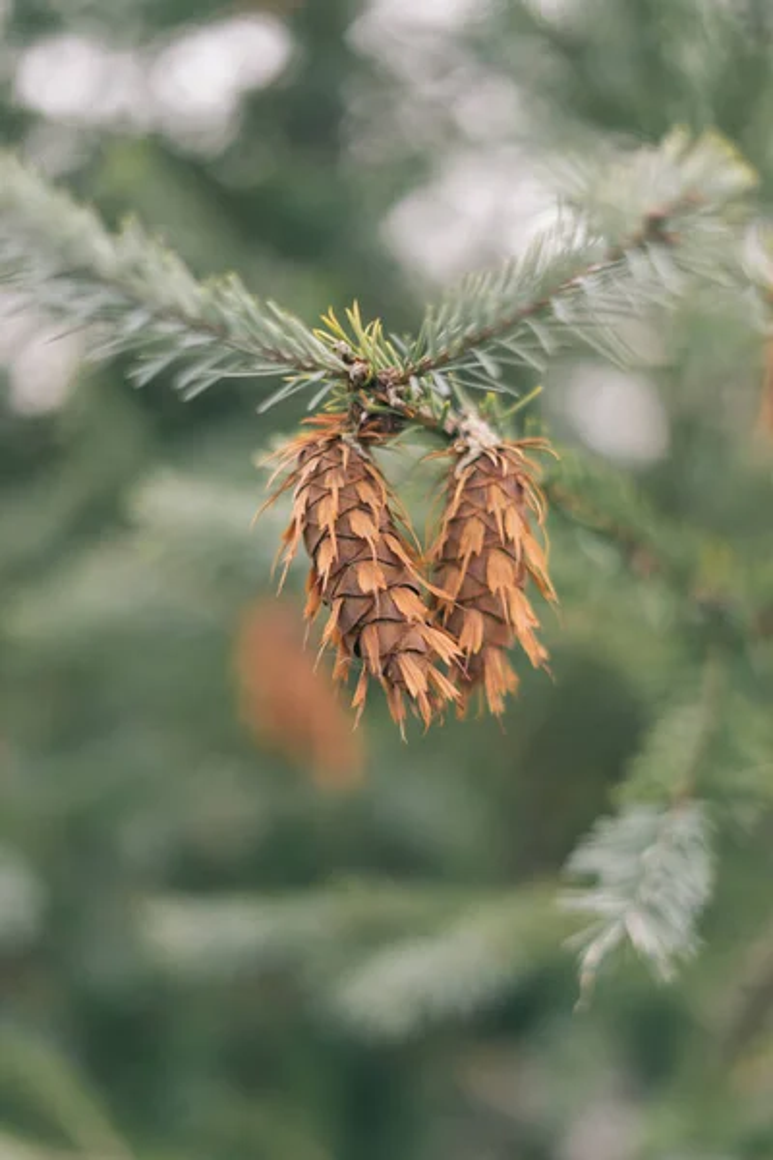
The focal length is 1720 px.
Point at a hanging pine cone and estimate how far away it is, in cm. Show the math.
Location: (362, 571)
Edges: (308, 420), (428, 722)
Span in the image = √((428 - 308)² + (722 - 420)²) = 325 px
Real span ≈ 6.8 cm
Depth = focal length · real span / span in the image = 1720 · 6.8 / 325 = 36.0 cm
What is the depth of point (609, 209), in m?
0.376
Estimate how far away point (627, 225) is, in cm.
37.4
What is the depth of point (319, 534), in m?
0.362
